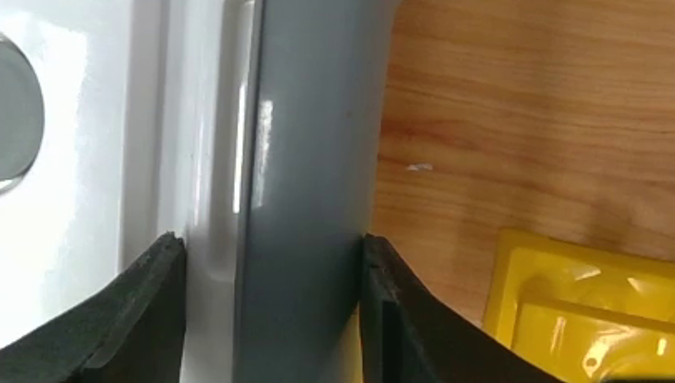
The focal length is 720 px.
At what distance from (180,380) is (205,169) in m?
0.04

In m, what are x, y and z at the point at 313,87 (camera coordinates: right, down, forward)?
(-0.005, -0.019, 0.131)

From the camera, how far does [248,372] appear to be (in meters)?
0.14

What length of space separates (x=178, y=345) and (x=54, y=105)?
0.06 meters

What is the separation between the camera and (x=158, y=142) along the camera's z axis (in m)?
0.14

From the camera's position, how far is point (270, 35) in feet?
0.42

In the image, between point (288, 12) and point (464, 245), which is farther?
point (464, 245)

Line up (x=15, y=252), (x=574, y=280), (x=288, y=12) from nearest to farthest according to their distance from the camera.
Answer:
(x=288, y=12), (x=15, y=252), (x=574, y=280)

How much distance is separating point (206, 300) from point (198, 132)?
3.3 cm

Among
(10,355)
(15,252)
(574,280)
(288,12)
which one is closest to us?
(10,355)

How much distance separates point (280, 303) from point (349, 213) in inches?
0.85

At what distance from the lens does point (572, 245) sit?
0.898ft

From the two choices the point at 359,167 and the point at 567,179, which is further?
the point at 567,179

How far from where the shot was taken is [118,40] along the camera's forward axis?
137mm

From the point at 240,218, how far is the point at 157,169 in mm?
20

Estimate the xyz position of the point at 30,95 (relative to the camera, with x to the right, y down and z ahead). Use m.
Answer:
(-0.063, -0.020, 0.143)

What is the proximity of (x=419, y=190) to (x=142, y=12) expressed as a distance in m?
0.17

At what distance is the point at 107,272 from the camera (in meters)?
0.15

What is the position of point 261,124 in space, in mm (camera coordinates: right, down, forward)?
(-14, -13, 132)

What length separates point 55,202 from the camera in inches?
5.77

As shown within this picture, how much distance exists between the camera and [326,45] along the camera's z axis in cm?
12.9

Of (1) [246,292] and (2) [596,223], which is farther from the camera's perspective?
(2) [596,223]

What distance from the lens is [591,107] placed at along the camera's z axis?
0.883ft
